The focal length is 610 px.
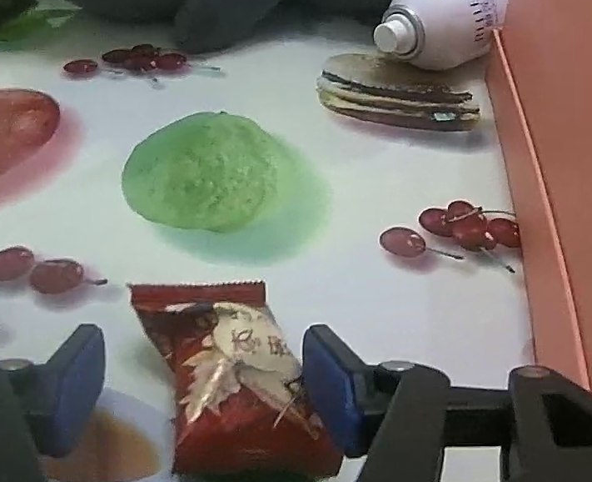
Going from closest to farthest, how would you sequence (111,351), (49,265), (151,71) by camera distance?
1. (111,351)
2. (49,265)
3. (151,71)

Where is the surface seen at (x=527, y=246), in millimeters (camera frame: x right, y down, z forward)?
(96, 3, 243)

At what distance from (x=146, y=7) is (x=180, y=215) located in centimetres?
16.3

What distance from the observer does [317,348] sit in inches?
4.95

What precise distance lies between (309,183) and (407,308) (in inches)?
3.03

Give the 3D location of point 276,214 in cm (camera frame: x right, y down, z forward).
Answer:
(-0.8, -1.1, 25.2)

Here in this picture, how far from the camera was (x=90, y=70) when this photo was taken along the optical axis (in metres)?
0.33

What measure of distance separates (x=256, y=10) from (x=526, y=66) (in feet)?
0.54

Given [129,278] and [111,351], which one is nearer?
[111,351]

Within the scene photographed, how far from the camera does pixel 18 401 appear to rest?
0.08m

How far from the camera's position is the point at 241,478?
0.15 metres

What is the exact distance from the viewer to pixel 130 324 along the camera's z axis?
0.20 meters

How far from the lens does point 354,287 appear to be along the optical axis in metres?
0.23

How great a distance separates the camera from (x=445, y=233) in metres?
0.26

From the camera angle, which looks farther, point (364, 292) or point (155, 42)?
point (155, 42)

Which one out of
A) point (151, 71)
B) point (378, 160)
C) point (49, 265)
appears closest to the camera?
point (49, 265)

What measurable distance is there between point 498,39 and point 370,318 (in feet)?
0.71

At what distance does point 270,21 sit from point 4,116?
0.622 feet

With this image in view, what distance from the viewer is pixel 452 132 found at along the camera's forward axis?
320mm

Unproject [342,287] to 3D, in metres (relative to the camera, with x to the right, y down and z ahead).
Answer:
(0.017, 0.017, 0.227)

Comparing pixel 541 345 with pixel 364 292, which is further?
pixel 364 292

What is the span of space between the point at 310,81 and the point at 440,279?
0.16 metres

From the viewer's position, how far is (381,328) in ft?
0.70
